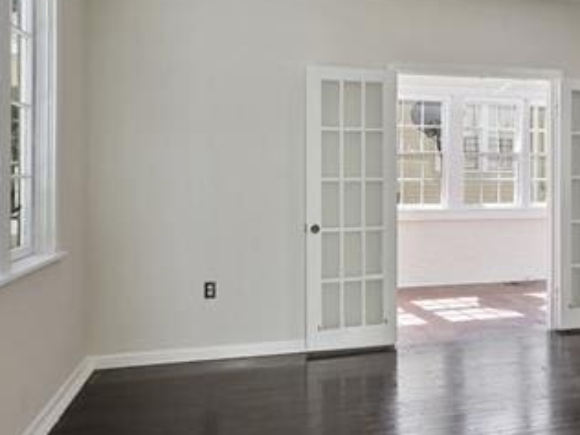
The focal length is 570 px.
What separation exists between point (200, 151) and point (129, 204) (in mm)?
582

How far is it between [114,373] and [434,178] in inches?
165

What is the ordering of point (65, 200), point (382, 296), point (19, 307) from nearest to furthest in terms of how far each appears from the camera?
point (19, 307), point (65, 200), point (382, 296)

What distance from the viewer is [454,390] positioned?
3352mm

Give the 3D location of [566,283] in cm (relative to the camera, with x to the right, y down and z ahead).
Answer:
(226, 55, 438)

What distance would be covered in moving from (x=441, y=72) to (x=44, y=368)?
3.17 metres

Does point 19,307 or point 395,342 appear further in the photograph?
point 395,342

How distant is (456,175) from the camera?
6.69m

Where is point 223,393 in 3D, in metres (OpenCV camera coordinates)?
(-0.36, 1.02, 3.52)

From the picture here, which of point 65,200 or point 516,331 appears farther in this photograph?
point 516,331

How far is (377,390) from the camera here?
135 inches

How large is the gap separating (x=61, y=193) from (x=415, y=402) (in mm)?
2305

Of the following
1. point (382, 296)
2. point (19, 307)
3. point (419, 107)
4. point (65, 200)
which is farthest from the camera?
point (419, 107)

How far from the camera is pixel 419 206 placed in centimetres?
668

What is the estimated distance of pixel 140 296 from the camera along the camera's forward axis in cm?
413

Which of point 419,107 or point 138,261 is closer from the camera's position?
point 138,261

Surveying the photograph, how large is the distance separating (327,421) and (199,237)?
5.41 ft

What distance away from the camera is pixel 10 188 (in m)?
2.72

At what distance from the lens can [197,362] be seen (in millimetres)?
4131

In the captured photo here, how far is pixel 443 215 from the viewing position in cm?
663

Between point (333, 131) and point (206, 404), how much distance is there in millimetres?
1974

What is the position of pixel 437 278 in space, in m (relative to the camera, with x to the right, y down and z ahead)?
(1.77, 0.72, 6.64)

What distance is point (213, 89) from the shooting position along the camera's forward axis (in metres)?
4.08
